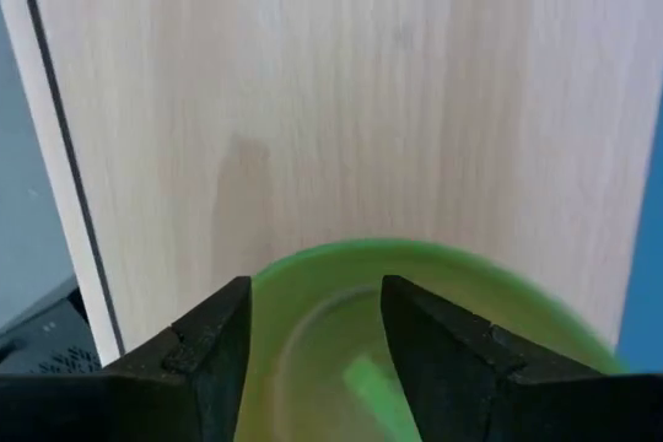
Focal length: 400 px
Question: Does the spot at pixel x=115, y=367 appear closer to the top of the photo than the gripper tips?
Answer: No

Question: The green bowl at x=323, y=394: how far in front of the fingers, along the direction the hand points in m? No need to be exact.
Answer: Roughly 0.03 m

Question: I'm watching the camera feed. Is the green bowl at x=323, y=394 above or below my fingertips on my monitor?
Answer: Below

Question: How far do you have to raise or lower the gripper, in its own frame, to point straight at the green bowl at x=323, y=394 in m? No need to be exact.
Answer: 0.07 m down

